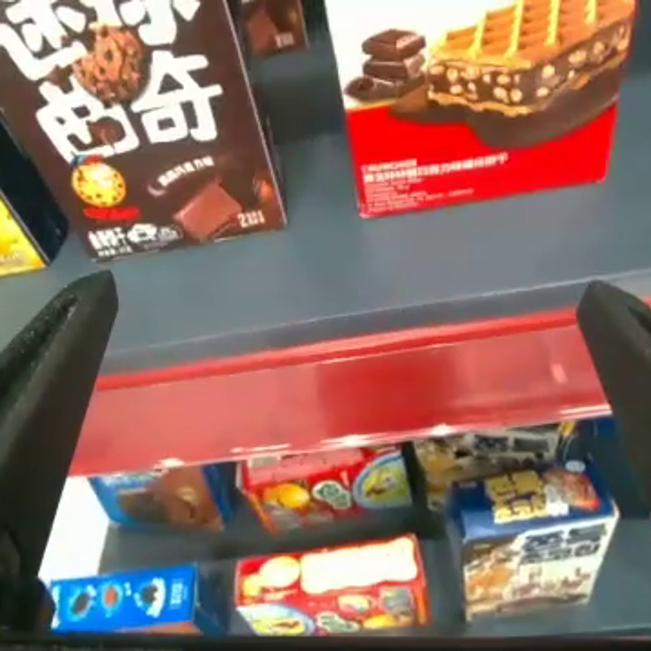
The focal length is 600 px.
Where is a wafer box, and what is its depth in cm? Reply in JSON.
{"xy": [479, 75], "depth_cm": 20.7}
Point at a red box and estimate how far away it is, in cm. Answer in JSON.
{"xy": [339, 590], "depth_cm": 48.0}
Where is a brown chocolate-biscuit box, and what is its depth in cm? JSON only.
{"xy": [111, 70], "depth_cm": 21.1}
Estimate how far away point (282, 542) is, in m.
0.599
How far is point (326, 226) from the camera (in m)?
0.261
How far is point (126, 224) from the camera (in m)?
0.263
